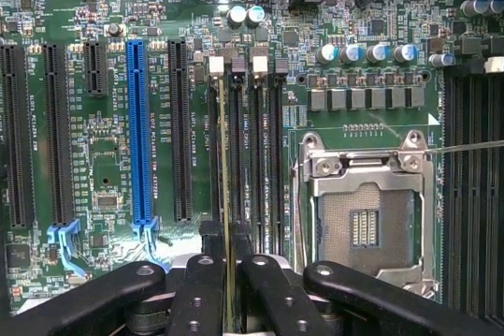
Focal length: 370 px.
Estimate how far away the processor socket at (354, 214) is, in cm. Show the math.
True size: about 6.7 cm
Opposite edges: (310, 216), (433, 212)
Size in the image = sqrt((433 - 310)^2 + (216 - 212)^2) = 123 px
Distance from the camera = focal length * true size / size in the image = 370 * 6.7 / 123 = 20.2 cm
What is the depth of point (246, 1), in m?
0.188
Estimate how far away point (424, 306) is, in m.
0.084
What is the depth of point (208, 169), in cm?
19.2
